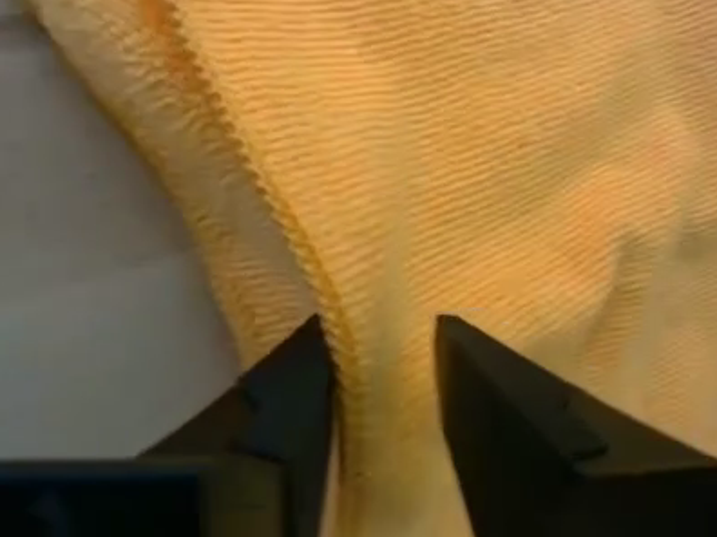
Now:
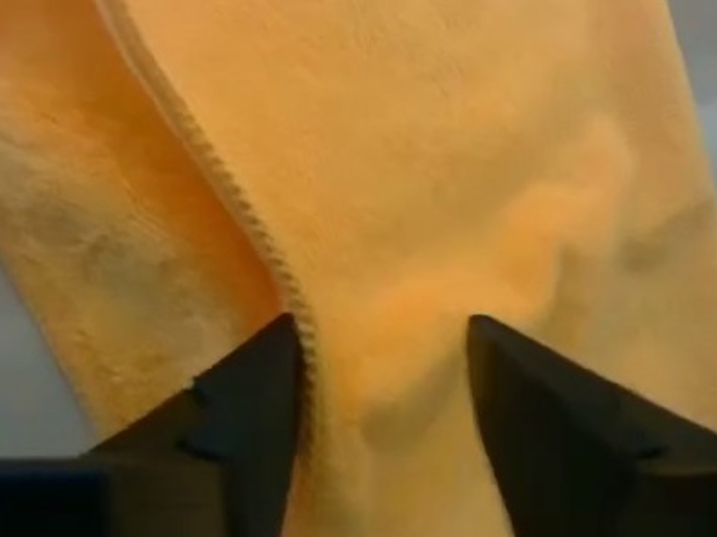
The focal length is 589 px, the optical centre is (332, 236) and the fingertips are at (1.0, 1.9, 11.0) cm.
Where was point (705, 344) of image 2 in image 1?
out of view
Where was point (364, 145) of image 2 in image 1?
[431, 128]
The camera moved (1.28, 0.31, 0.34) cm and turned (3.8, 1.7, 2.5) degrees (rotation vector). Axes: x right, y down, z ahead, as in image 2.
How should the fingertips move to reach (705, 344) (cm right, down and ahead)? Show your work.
Same point in image 1: out of view, so can't triangulate
Estimated depth ≈ 18.8 cm
Right of the camera = (x - centre x) · depth / focal length = (705 - 332) · 18.8 / 589 = 11.9 cm
Down from the camera = (y - centre y) · depth / focal length = (344 - 236) · 18.8 / 589 = 3.4 cm
From the fingertips = (right, down, depth) - fingertips = (11.9, 3.4, 18.8) - (1.0, 1.9, 11.0) = (10.9, 1.5, 7.8) cm
Would closing now pinch that exact spot? no
